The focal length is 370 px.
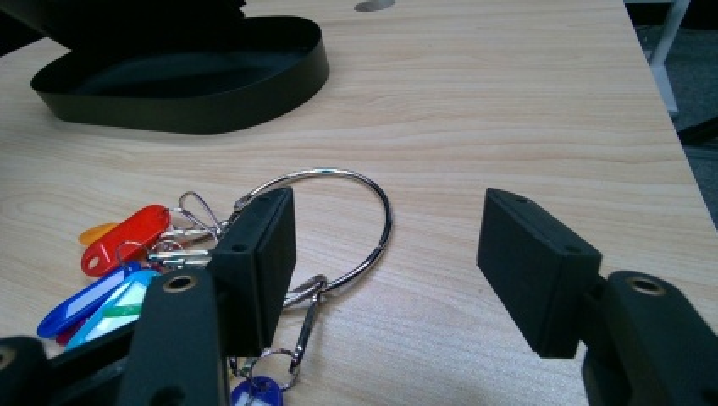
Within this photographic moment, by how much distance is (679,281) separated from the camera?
137mm

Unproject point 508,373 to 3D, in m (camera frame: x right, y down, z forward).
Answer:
(0.051, 0.057, 0.123)

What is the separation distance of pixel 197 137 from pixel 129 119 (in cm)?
6.7

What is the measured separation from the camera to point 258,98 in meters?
0.258

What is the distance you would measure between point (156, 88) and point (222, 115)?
141 millimetres

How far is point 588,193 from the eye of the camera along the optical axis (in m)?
0.175

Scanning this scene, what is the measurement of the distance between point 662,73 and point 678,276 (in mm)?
1665

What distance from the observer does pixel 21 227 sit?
0.736 ft

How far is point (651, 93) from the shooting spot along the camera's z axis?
8.85 inches

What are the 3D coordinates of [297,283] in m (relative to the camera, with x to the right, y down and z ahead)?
(-0.027, 0.036, 0.163)

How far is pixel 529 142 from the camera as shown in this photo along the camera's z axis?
0.683 feet

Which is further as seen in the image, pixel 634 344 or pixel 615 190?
pixel 615 190

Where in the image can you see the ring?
[339,220]

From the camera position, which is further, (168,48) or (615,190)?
(168,48)

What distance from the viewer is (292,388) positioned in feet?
0.428

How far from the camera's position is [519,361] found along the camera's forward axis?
12.5cm

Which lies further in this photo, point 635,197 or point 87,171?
point 87,171
